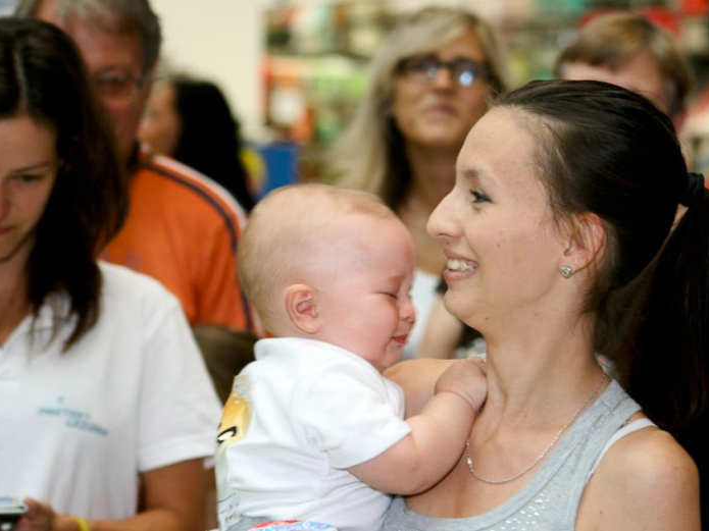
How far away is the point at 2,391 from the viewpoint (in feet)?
7.15

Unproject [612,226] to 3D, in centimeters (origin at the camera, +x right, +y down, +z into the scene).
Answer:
(39, -6, 162)

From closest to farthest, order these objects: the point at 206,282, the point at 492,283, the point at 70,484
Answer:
1. the point at 492,283
2. the point at 70,484
3. the point at 206,282

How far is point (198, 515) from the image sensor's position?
237cm

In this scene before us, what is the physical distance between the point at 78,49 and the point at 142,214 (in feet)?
2.20

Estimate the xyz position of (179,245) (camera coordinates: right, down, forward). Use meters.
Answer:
(-0.49, -0.06, 2.94)

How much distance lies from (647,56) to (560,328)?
6.12ft

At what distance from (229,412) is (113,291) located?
67 centimetres

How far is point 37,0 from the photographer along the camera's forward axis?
10.1 feet

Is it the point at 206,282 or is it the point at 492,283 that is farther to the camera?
the point at 206,282

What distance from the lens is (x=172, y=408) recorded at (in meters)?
2.34

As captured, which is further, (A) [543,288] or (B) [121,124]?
(B) [121,124]

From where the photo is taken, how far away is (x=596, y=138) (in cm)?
159

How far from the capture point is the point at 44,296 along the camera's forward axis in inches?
91.1

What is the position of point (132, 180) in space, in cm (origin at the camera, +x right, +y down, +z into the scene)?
(-64, -24, 304)

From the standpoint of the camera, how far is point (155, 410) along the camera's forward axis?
2327 millimetres

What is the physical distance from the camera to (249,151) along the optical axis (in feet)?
23.4

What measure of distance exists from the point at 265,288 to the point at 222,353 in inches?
40.8

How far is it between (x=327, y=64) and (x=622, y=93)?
19.9ft

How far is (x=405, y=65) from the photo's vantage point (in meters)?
3.47

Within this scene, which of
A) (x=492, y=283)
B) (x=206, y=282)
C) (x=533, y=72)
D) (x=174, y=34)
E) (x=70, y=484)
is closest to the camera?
(x=492, y=283)

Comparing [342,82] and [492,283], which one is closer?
[492,283]

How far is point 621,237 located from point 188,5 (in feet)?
29.3
